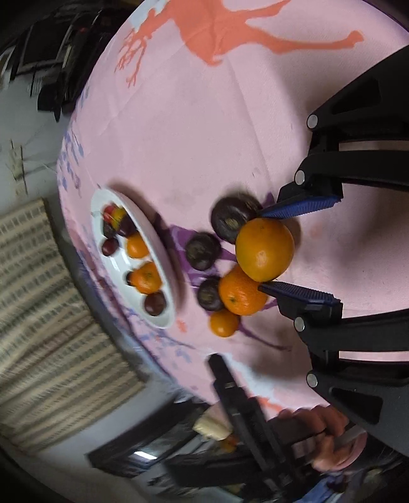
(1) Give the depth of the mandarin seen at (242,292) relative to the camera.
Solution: Around 15.2 cm.
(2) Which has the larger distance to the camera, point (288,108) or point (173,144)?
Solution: Point (173,144).
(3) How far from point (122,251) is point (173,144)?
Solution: Around 25.8 cm.
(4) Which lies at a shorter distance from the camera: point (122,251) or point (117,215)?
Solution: Point (117,215).
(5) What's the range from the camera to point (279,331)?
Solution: Around 18.7 cm.
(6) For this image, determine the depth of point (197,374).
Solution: Around 42.7 cm.
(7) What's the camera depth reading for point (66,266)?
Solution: Around 82.5 cm.
